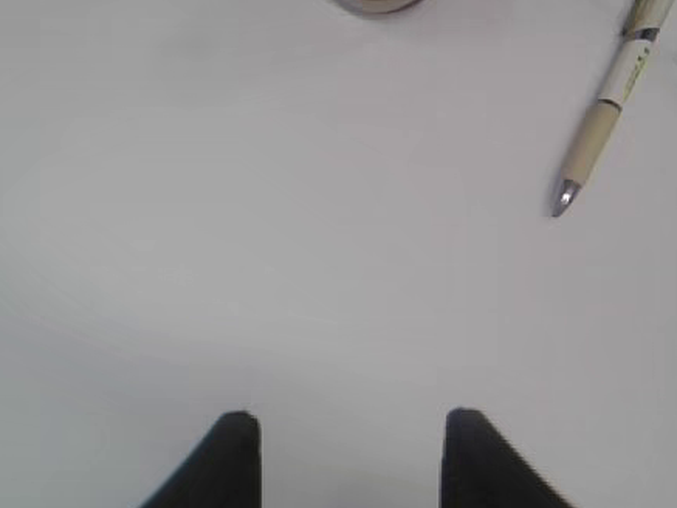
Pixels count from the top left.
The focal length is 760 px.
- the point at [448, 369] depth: 12.5 in
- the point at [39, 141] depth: 12.2 in
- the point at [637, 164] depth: 13.4 in
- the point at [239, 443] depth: 4.1 in
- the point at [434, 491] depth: 12.3 in
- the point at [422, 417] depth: 12.4 in
